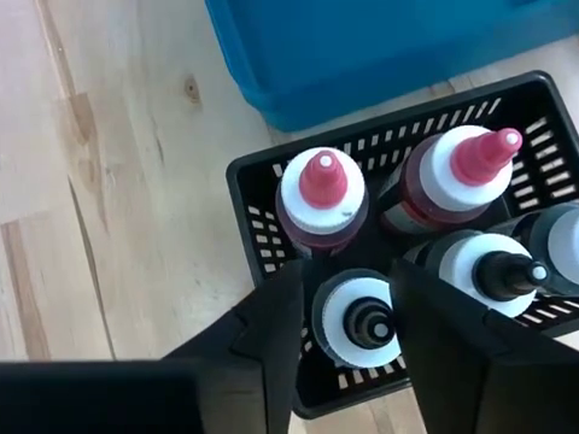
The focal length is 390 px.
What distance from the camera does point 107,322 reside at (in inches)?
8.77

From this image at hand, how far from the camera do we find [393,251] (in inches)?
8.39

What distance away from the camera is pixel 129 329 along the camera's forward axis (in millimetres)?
221

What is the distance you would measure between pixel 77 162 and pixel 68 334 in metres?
0.098

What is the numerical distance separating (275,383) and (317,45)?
0.718 feet

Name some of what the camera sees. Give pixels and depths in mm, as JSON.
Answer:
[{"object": "black-capped bottle", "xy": [357, 322], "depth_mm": 112}]

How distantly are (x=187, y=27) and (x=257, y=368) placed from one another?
0.245m

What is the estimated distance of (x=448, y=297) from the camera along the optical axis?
7.8cm

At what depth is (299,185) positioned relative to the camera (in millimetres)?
125

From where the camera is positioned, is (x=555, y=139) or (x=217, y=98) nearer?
(x=555, y=139)

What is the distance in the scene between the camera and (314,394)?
159mm

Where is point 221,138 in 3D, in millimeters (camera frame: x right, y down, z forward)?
(-40, -47, 235)

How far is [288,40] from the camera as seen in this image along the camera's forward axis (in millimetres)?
241

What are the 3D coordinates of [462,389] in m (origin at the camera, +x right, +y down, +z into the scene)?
(0.030, 0.030, 0.065)

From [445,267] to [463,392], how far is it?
0.065m

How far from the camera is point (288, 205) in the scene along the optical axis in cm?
12.5

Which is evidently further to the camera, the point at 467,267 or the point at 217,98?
the point at 217,98

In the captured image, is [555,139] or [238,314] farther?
[555,139]
